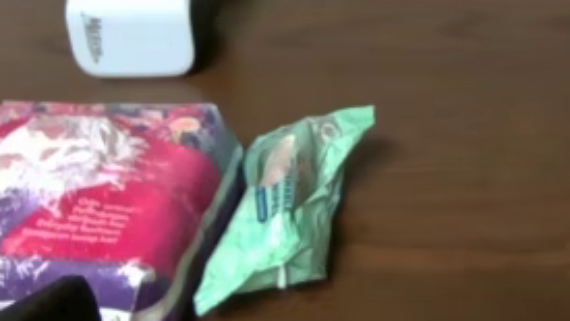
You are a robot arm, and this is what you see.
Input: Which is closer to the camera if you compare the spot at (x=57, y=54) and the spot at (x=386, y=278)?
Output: The spot at (x=386, y=278)
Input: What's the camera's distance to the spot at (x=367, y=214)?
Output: 35.6 centimetres
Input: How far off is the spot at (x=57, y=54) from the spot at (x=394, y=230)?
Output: 33.8 centimetres
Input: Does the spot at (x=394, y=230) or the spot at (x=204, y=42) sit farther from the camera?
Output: The spot at (x=204, y=42)
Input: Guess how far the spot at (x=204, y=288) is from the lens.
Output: 30.3 centimetres
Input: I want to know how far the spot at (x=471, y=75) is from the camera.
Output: 45.0 centimetres
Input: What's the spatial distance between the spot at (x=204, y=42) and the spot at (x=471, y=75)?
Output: 20.2 centimetres
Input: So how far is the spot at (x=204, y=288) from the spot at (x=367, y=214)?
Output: 9.6 centimetres
